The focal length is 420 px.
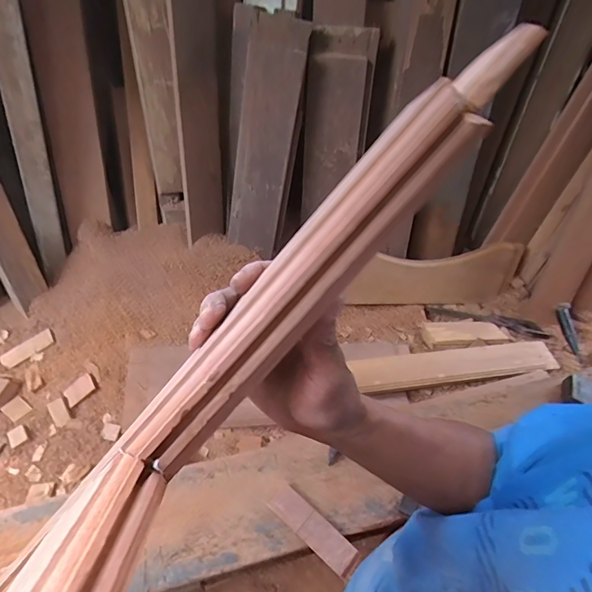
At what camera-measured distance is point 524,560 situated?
273 mm

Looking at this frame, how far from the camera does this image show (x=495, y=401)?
85.2 cm

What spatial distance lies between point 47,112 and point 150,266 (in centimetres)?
42.0

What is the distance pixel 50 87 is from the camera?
948 mm

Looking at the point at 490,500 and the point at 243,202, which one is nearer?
the point at 490,500

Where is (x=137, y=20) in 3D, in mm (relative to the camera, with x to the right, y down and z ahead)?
(-329, -572, 876)

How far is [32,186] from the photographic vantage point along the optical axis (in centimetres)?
102.0

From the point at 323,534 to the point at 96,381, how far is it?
24.57 inches

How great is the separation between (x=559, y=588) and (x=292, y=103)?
0.909 m

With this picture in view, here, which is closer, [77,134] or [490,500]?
[490,500]

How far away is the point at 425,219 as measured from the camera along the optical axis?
119.1cm

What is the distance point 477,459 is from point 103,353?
3.010ft

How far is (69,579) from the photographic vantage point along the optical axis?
173mm

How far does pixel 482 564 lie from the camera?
307 millimetres

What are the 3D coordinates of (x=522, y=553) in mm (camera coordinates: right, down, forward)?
(149, 169, 277)

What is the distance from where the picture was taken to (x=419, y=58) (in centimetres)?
89.8

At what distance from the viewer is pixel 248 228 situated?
1.101 meters

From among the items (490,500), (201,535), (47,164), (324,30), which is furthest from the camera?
(47,164)

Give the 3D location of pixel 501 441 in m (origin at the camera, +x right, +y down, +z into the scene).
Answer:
(0.190, 0.135, 0.392)

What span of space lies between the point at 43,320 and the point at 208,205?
540mm

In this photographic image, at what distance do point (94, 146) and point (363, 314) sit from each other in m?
0.848

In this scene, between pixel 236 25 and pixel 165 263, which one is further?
pixel 165 263

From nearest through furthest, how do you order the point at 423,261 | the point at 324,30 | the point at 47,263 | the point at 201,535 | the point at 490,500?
the point at 490,500 → the point at 201,535 → the point at 324,30 → the point at 47,263 → the point at 423,261
